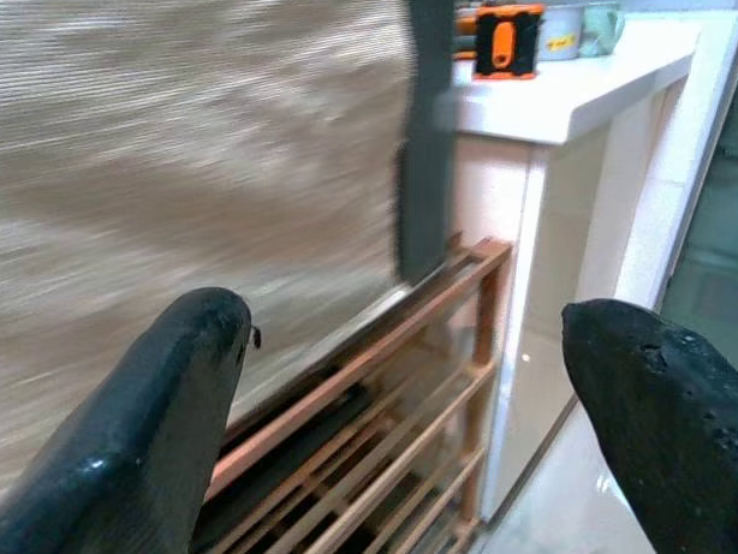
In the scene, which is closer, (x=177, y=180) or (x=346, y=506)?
(x=177, y=180)

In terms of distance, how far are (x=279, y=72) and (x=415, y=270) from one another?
0.733 feet

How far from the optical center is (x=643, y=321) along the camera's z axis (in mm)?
80

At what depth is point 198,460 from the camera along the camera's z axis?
0.252ft

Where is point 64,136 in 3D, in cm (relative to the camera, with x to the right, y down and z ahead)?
(-11.6, -5.4, 18.3)

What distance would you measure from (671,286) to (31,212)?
136.4cm

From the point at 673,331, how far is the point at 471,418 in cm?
65.3

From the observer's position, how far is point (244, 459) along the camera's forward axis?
0.308 m

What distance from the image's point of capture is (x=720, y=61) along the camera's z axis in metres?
0.787

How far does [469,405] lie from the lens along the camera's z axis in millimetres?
668

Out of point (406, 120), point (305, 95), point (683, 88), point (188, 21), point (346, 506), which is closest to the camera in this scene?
point (188, 21)

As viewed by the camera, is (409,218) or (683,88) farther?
(683,88)

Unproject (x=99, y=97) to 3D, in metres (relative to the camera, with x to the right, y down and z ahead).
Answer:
(-0.105, -0.070, 0.186)

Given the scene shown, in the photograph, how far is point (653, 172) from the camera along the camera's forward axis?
86.9 centimetres

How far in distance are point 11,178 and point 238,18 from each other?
117mm

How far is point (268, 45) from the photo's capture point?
0.772ft

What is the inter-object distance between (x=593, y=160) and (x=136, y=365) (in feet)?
2.089

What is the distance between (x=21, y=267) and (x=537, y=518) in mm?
957

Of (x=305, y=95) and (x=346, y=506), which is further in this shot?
(x=346, y=506)

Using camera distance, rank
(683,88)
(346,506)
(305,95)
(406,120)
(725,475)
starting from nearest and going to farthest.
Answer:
(725,475) → (305,95) → (406,120) → (346,506) → (683,88)

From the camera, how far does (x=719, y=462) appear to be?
6.1cm

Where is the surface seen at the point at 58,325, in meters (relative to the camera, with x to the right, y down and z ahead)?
(-0.133, 0.021, 0.207)

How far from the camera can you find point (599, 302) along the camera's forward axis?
94 millimetres
